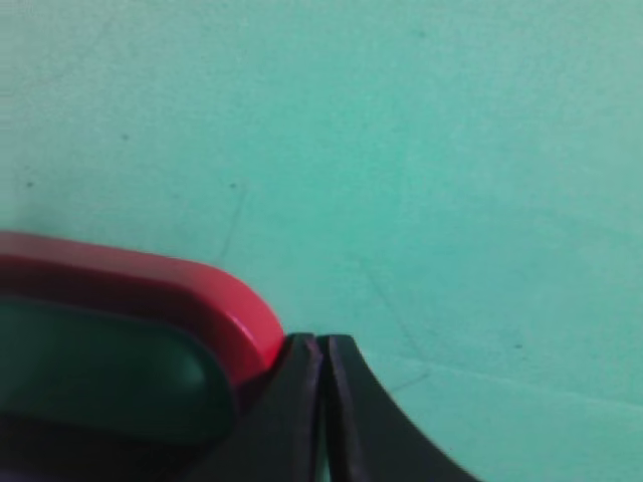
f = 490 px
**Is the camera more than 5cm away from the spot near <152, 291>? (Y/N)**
Y

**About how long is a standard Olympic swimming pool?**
An Olympic swimming pool is 50 metres long.

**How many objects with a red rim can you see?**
There is one object with a red rim.

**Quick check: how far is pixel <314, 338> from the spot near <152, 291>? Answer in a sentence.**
It's about 3.7cm.

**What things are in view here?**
In view are a scuffed green surface, part of a red-rimmed object with a dark green inside, and dark gripper fingers.

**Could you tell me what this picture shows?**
It shows a close-up of a green, lightly marked surface with part of a rounded red-rimmed object at the lower left and dark gripper tips at the bottom.

